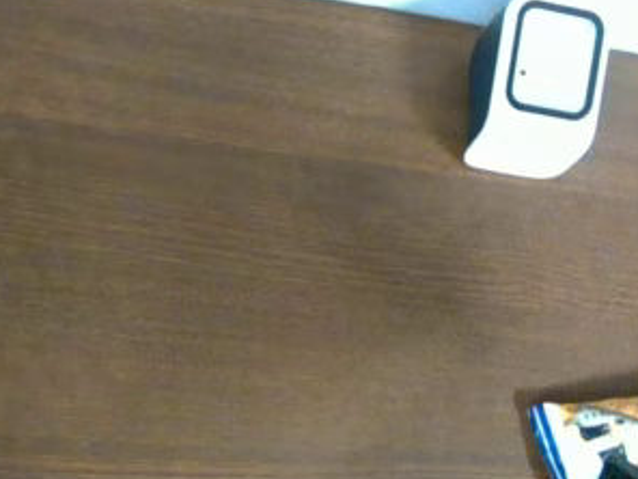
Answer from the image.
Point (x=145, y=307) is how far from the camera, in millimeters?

503 millimeters or so.

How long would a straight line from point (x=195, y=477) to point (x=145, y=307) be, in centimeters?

Around 12.6 centimeters, point to point.

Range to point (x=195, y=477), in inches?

Around 18.9 inches.

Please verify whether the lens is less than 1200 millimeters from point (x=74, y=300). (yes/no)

yes

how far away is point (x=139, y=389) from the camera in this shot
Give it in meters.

The depth is 0.486 meters.

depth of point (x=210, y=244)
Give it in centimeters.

It's 53.0 centimeters away.

